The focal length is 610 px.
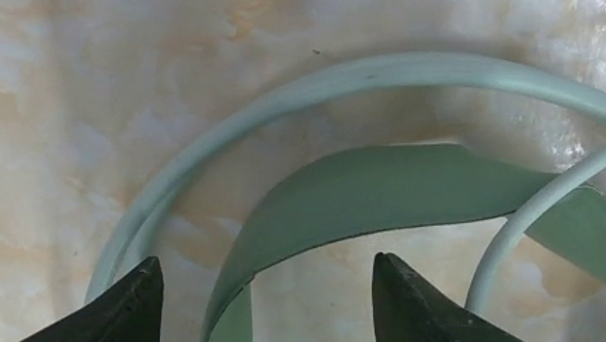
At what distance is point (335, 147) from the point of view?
17.5cm

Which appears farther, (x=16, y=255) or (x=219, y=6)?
(x=16, y=255)

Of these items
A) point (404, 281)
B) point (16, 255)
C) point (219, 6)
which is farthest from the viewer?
point (16, 255)

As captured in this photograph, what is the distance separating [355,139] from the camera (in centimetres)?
17.4

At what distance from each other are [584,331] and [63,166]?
0.173 meters

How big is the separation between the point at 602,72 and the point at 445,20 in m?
0.046

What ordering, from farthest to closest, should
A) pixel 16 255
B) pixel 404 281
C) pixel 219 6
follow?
pixel 16 255, pixel 219 6, pixel 404 281

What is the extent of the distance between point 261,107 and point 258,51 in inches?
0.62

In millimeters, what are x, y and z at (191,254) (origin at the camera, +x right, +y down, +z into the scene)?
(-35, 26, 188)

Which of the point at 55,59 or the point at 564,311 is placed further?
the point at 564,311

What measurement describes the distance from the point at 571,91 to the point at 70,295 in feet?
0.532

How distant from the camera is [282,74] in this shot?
16.6 cm

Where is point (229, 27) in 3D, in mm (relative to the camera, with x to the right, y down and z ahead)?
(-20, -38, 161)

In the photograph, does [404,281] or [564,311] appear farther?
[564,311]

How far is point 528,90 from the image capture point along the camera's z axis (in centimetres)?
16.6

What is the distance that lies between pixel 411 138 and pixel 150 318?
0.089 metres

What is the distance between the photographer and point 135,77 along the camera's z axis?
166mm

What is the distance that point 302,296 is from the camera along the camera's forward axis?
0.194 meters

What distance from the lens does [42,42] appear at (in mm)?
162

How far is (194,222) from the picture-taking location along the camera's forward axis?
183mm

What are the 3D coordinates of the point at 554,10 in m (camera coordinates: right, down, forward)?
(0.065, -0.041, 0.161)

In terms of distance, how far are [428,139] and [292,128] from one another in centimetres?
3.9

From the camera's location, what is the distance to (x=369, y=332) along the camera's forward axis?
0.200m
